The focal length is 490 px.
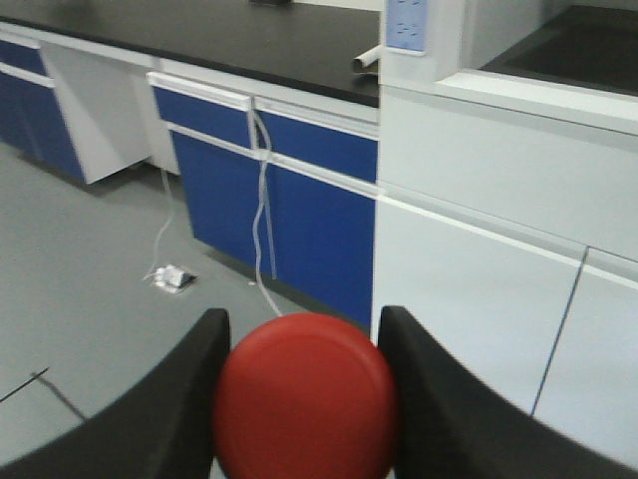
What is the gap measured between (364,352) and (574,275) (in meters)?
0.789

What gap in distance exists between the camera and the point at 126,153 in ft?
7.341

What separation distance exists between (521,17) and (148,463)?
3.282 ft

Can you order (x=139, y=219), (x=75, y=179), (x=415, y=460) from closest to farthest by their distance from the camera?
(x=415, y=460) → (x=139, y=219) → (x=75, y=179)

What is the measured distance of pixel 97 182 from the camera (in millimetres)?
2285

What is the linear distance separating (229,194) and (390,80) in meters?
0.790

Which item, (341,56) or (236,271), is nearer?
(341,56)

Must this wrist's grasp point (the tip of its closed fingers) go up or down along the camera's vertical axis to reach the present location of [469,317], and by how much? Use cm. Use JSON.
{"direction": "down", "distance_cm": 16.6}

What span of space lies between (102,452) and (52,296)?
1820 millimetres

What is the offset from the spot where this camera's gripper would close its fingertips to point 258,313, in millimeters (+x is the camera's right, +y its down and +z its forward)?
(-156, 273, 1437)

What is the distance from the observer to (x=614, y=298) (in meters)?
0.759

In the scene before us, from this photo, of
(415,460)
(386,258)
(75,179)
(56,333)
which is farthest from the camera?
(75,179)

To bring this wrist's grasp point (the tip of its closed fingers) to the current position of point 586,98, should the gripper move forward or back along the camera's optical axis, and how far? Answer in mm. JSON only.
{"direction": "forward", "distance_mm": 553}

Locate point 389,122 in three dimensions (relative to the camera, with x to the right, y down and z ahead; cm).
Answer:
(14.1, -16.7, 85.9)

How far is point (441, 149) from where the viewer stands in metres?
0.822

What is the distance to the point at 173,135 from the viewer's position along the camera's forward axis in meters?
1.506

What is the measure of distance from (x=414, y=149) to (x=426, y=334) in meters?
0.785

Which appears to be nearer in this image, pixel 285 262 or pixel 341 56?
pixel 341 56

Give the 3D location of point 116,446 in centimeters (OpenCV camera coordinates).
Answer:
(-2.5, 3.0, 6.5)

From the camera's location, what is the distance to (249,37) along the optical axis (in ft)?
4.558

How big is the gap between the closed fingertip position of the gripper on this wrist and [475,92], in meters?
0.686

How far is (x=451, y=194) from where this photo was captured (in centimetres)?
85.7

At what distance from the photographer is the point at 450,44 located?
2.409 feet

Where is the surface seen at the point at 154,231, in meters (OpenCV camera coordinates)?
(-0.608, 0.051, 1.950)

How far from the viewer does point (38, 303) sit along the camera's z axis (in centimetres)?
164.0

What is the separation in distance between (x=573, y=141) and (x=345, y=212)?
614 mm

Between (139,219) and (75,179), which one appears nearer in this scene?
(139,219)
